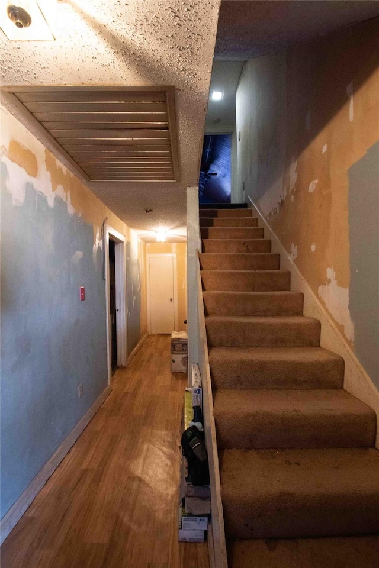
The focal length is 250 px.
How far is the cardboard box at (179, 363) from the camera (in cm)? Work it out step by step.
Endpoints: (179, 354), (179, 373)
Physical size ≈ 27.1 cm
Size in the image = 373 - 354 = 19 px
Depth = focal length · physical size / size in the image = 250 · 27.1 / 19 = 356.6 cm
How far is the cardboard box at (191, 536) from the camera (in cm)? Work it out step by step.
Endpoints: (178, 535), (204, 536)
Physical size ≈ 13.8 cm
Size in the image = √((204 - 178)² + (536 - 535)²) = 26 px
Depth = focal length · physical size / size in the image = 250 · 13.8 / 26 = 132.7 cm
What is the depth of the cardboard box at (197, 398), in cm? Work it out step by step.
Endpoints: (200, 387), (200, 408)
Physical size ≈ 15.3 cm
Size in the image = 408 - 387 = 21 px
Depth = focal length · physical size / size in the image = 250 · 15.3 / 21 = 182.1 cm
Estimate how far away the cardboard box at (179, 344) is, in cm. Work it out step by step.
Endpoints: (178, 331), (178, 354)
Physical size ≈ 34.9 cm
Size in the image = 354 - 331 = 23 px
Depth = focal length · physical size / size in the image = 250 · 34.9 / 23 = 379.3 cm
